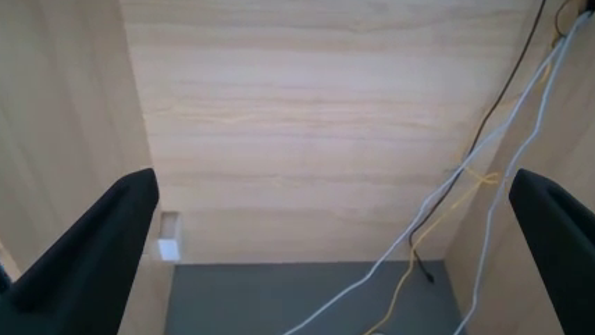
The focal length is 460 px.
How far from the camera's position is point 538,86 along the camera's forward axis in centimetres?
84.4

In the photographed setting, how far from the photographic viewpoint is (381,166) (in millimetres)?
980

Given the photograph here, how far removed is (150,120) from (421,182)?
570 millimetres

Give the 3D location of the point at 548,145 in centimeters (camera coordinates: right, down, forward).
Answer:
(43.7, -3.7, 82.4)

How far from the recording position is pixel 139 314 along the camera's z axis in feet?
2.70

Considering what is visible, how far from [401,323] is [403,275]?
125mm

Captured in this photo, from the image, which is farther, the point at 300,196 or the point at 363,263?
the point at 363,263

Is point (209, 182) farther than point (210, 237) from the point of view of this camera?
No

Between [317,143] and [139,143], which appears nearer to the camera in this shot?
[139,143]

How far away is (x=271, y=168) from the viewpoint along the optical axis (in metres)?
0.96

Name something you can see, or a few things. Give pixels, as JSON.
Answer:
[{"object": "cables", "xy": [470, 221]}]

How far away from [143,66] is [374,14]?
382mm

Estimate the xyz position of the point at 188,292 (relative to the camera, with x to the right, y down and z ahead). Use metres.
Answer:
(-0.257, 0.298, 1.090)

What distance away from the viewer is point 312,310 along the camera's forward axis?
1.08m

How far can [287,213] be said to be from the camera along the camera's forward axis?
105.1 cm

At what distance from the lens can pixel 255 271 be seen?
1.14 m

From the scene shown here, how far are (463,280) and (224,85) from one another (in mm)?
714

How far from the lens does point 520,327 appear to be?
88.4 cm
